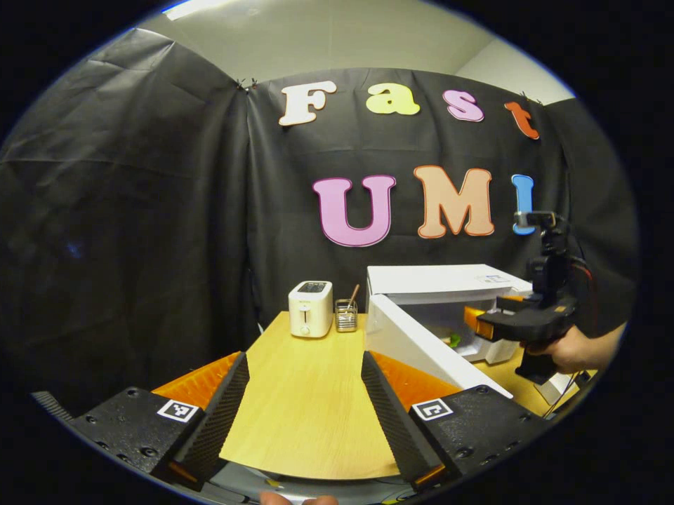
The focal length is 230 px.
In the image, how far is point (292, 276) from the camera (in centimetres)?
88.8

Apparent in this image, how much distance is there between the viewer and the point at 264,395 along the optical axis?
383 mm

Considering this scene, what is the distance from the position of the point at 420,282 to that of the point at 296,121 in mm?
830

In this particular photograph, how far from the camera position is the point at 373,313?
408 mm

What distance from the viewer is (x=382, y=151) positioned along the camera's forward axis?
2.504ft

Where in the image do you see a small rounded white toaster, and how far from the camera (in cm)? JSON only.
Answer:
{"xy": [310, 308], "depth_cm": 64.0}

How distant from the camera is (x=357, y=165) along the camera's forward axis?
78.5cm

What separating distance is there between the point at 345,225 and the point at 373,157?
31.8cm

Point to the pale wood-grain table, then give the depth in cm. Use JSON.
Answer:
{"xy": [312, 414], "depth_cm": 33.6}

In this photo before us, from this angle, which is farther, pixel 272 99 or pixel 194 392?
pixel 272 99

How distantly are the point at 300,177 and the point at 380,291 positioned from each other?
0.612 m

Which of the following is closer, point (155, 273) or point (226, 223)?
point (155, 273)

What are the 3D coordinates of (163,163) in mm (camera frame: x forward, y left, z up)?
(425, 452, 283)

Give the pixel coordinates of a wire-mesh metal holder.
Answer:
(345, 315)

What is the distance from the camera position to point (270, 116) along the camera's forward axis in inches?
30.90

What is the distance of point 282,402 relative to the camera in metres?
0.366

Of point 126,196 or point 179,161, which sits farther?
point 179,161

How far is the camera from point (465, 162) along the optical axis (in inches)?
28.45

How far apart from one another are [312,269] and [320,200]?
303 mm

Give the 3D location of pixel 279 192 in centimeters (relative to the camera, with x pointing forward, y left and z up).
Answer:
(83.4, 22.2, 27.1)
